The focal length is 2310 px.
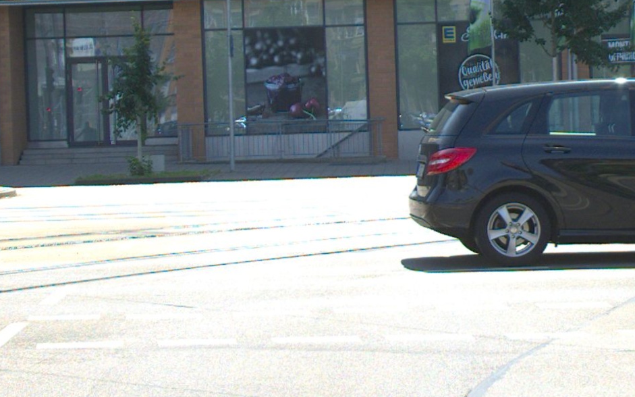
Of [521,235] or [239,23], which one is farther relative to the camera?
[239,23]

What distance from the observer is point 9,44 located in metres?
64.7

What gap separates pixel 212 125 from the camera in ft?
211

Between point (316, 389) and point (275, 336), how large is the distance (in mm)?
2561

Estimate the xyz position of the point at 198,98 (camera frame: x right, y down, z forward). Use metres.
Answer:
(-3.30, -2.78, 64.41)

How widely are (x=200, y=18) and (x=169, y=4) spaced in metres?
2.51

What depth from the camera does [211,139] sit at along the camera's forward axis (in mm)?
64196

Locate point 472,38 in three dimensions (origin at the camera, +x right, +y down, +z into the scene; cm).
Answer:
(430, -442, 6393)

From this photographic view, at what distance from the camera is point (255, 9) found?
6435cm

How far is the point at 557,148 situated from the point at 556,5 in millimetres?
36180

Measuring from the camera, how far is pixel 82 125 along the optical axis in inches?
2631

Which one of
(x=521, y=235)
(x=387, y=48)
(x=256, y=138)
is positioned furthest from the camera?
(x=387, y=48)

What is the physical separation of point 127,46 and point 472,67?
10.1 m

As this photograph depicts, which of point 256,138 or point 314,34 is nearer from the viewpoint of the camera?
point 256,138

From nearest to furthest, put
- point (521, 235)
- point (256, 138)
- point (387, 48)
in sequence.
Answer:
point (521, 235) → point (256, 138) → point (387, 48)

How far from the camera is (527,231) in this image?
19.2m

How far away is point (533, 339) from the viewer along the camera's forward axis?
1405 cm

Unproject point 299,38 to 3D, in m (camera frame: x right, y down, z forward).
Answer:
(-0.51, -4.43, 64.25)

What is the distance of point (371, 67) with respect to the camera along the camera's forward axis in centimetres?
6415

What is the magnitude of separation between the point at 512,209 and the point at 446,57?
4513 cm

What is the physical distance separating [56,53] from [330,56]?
27.3ft

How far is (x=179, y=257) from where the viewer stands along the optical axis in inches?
871
